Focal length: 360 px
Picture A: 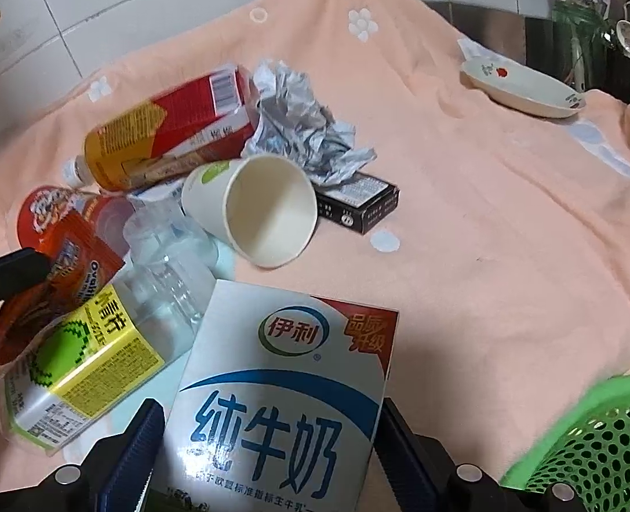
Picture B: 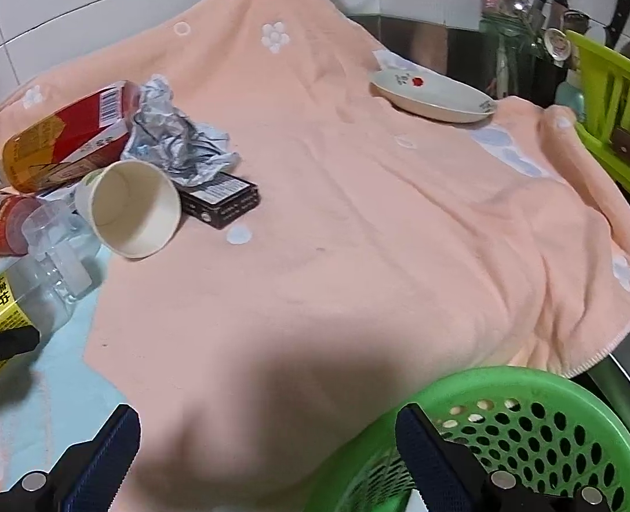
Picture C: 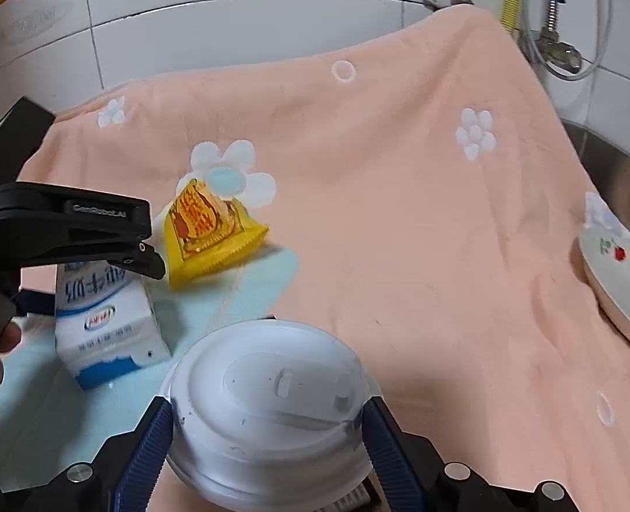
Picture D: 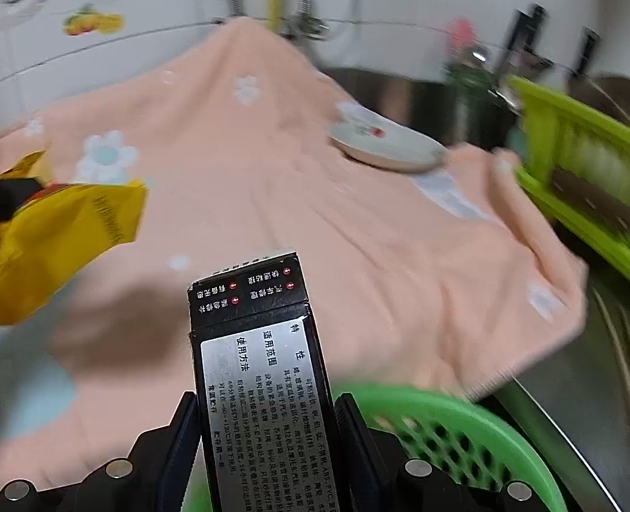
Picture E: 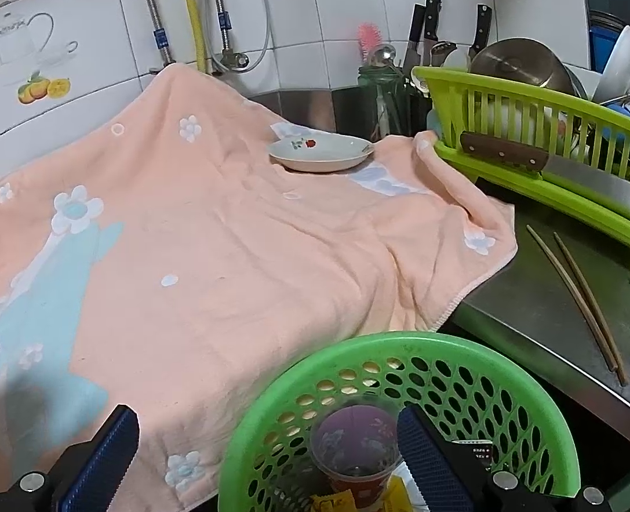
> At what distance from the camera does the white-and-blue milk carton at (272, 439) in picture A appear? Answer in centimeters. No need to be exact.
9 cm
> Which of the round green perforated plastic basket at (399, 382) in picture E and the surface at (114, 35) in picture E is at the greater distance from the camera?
the surface at (114, 35) in picture E
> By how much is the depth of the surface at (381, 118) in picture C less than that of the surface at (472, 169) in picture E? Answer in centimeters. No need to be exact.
13 cm
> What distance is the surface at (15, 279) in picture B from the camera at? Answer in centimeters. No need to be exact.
18 cm
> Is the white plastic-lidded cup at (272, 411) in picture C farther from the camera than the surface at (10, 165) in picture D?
no
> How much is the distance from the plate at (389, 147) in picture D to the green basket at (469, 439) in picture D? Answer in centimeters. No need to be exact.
45 cm
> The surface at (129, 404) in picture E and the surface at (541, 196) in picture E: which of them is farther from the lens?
the surface at (541, 196) in picture E
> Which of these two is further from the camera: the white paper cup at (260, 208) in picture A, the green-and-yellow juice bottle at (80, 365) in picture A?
the white paper cup
